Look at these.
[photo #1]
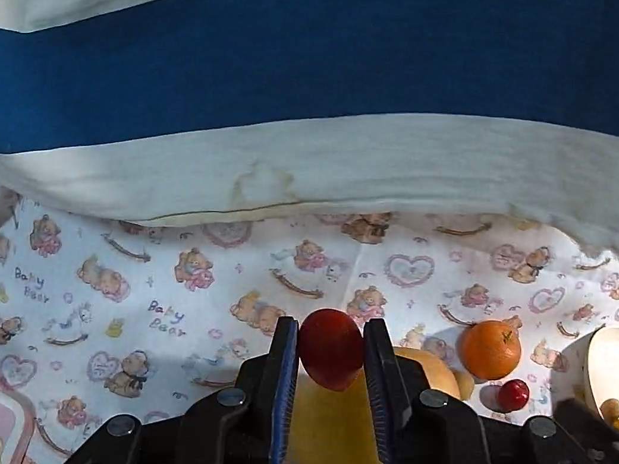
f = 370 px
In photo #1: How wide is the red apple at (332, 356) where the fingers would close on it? 0.03 m
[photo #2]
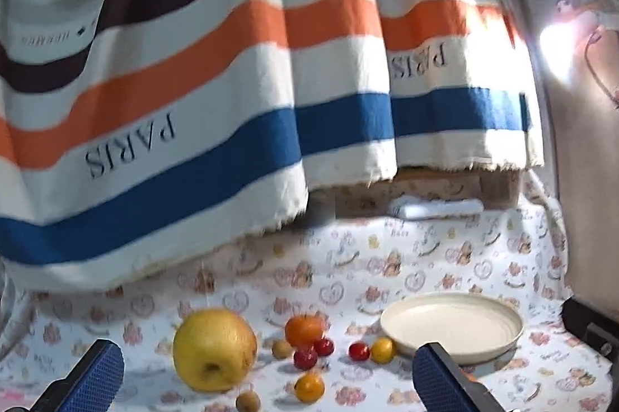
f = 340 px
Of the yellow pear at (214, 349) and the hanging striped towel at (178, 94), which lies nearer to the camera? the yellow pear
